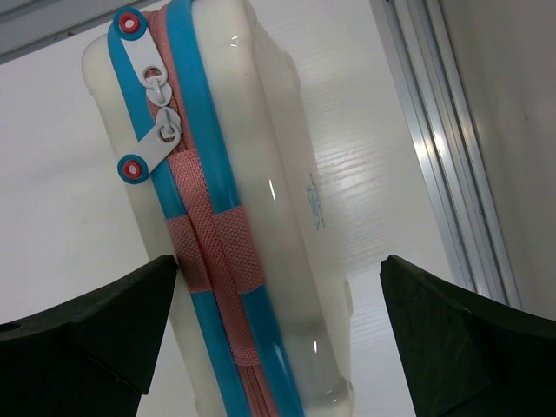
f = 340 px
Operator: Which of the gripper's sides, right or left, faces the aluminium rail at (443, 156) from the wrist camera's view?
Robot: Right.
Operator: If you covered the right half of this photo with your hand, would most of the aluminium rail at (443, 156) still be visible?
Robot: No.
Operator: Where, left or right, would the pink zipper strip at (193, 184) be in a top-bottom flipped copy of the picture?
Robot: Left.
